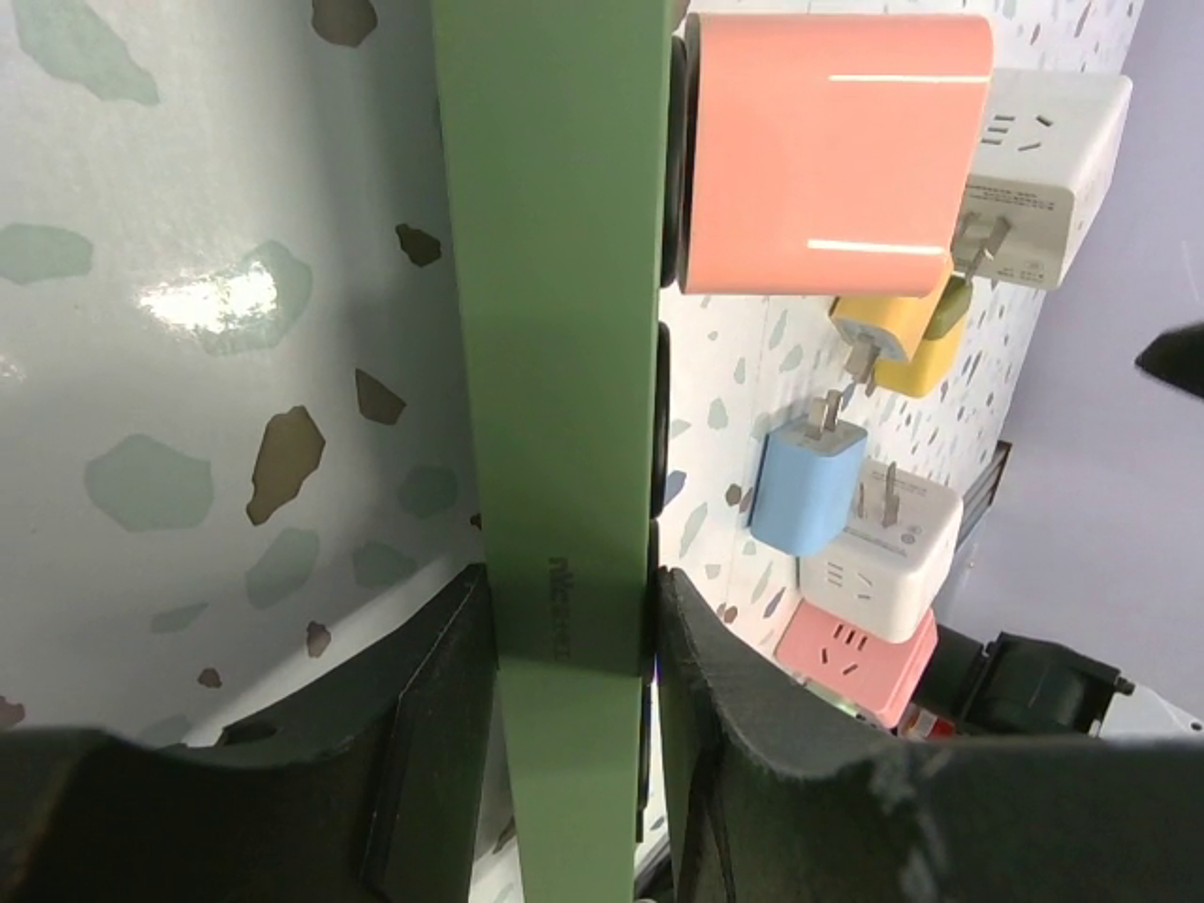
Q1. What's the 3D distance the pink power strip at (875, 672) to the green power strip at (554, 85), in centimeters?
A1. around 33.8 cm

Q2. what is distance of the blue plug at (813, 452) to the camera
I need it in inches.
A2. around 10.3 in

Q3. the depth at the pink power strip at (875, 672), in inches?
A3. around 14.1 in

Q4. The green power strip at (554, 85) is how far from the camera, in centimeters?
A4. around 8.7 cm

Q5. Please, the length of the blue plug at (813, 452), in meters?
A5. around 0.060 m

